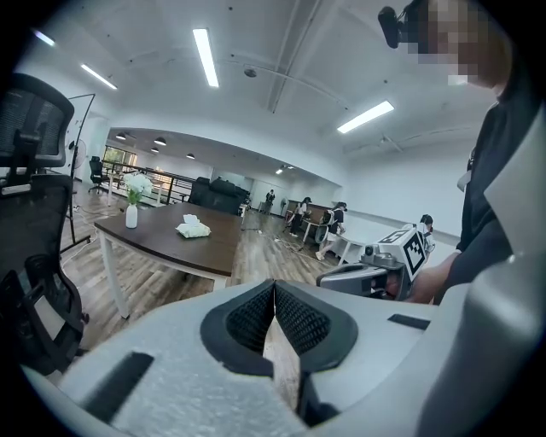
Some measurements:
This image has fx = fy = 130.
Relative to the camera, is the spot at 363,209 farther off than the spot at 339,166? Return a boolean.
false
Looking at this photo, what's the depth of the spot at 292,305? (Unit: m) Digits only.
0.08
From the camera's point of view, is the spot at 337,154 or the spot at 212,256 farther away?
spot at 337,154
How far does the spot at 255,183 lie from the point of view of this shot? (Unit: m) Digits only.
5.10
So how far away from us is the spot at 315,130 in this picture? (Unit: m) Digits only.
3.31
